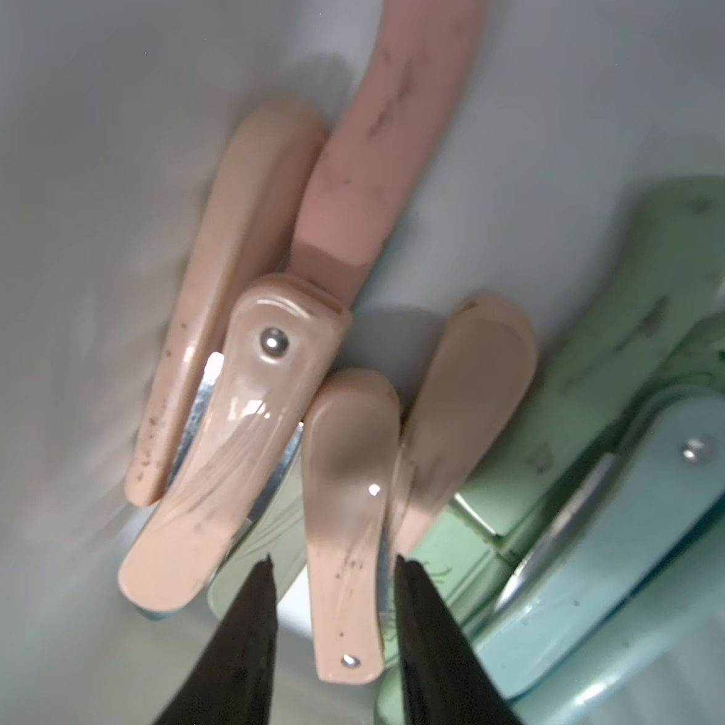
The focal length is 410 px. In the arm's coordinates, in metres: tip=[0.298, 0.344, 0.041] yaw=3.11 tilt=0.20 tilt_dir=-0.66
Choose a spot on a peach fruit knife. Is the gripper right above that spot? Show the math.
Peach fruit knife: at (347, 517)
Where the gripper would land: (348, 560)
Offset right in the image ≈ -0.001 m
Offset up in the image ≈ 0.012 m
Image right, in the arm's axes = (cos(yaw), sin(yaw)) = (cos(3.11), sin(3.11)) = (-1.000, 0.032)
Image up, in the arm's axes = (-sin(yaw), cos(yaw)) = (-0.032, -1.000)
Move = offset right × image right + offset up × image up = -0.001 × (-1.000, 0.032) + 0.012 × (-0.032, -1.000) = (0.001, -0.012) m
Target = tip + move = (0.298, 0.344) + (0.001, -0.012) = (0.299, 0.332) m
Length of the move = √(0.001² + (-0.012)²) = 0.012 m
Lined up (within 0.02 m)? 0.012 < 0.02, so yes
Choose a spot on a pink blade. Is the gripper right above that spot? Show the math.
Pink blade: at (383, 147)
Where the gripper would land: (348, 560)
Offset right in the image ≈ 0.004 m
Offset up in the image ≈ 0.087 m
Image right, in the arm's axes = (cos(yaw), sin(yaw)) = (cos(3.11), sin(3.11)) = (-1.000, 0.032)
Image up, in the arm's axes = (-sin(yaw), cos(yaw)) = (-0.032, -1.000)
Move = offset right × image right + offset up × image up = 0.004 × (-1.000, 0.032) + 0.087 × (-0.032, -1.000) = (-0.007, -0.087) m
Target = tip + move = (0.298, 0.344) + (-0.007, -0.087) = (0.291, 0.257) m
Length of the move = √((-0.007)² + (-0.087)²) = 0.087 m
Lined up (within 0.02 m)? 0.087 ≥ 0.02, so no
